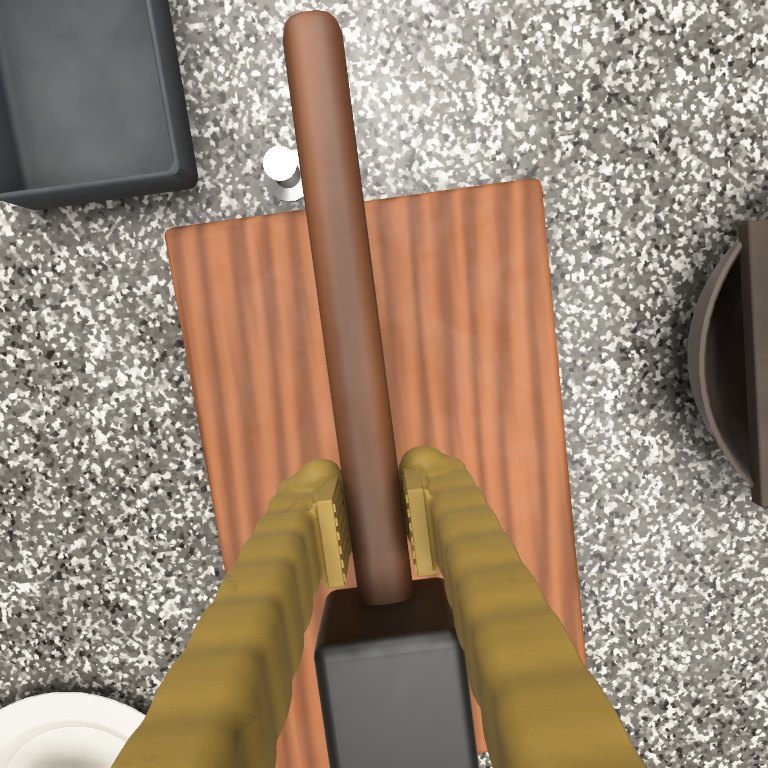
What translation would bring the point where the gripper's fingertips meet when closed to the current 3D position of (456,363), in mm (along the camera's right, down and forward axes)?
(66, -67, 247)

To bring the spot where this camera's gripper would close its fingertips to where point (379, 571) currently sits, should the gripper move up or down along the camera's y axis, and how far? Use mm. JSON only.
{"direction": "down", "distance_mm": 21}

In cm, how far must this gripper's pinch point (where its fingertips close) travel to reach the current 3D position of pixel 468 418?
26.6

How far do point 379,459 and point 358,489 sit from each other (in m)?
0.014

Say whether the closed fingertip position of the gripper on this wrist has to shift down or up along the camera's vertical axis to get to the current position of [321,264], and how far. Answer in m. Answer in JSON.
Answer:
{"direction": "up", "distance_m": 0.093}

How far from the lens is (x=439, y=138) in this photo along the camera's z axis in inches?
18.46

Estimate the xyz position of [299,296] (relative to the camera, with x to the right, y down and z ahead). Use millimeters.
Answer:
(-71, -74, 467)

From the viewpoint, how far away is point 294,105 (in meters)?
0.199

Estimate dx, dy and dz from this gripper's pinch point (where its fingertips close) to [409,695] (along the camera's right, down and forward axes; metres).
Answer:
(0.012, 0.055, -0.041)

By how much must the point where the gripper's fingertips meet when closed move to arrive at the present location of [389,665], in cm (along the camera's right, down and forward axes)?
(0.5, 4.5, -4.2)

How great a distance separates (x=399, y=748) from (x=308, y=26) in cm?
25.1

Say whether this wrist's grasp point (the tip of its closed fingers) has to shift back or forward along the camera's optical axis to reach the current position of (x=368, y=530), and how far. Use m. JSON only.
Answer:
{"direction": "back", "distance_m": 0.019}

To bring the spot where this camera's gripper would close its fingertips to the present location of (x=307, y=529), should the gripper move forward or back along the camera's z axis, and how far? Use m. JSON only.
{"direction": "back", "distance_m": 0.047}

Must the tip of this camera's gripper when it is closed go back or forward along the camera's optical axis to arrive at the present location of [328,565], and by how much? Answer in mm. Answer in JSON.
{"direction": "back", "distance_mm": 34}

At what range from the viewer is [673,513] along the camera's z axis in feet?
1.683

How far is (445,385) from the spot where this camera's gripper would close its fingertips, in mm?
260

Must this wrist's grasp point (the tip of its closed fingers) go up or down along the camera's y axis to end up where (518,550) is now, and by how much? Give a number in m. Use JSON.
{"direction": "down", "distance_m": 0.100}

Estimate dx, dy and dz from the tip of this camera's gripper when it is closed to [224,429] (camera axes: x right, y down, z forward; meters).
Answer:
(-0.135, -0.010, 0.253)

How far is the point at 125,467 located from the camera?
1.652 ft
